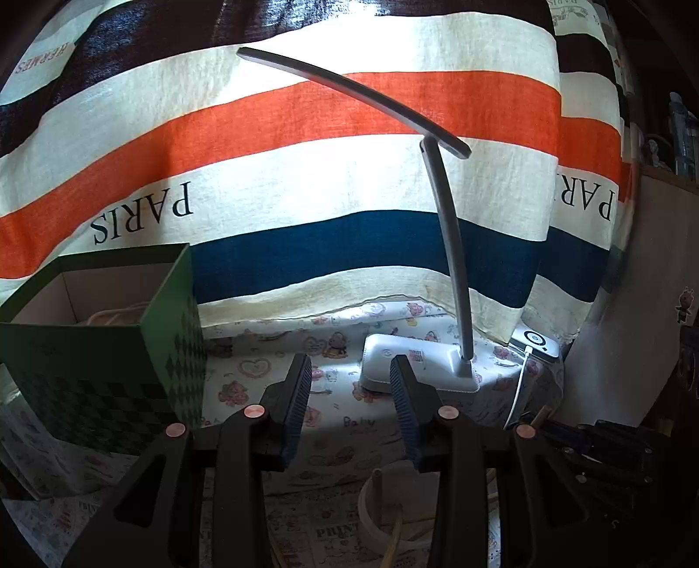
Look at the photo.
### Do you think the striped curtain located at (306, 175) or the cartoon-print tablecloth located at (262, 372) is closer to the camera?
the striped curtain

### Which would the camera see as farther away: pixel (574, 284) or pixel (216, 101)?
pixel (574, 284)

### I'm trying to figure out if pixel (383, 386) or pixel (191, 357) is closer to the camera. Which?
pixel (191, 357)

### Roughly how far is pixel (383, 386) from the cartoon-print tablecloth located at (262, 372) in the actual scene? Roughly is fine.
approx. 126 mm

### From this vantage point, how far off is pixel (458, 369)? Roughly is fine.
approx. 262 mm

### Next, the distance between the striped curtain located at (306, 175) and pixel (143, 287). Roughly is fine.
approx. 191 mm

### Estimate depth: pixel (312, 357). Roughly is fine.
approx. 298 mm

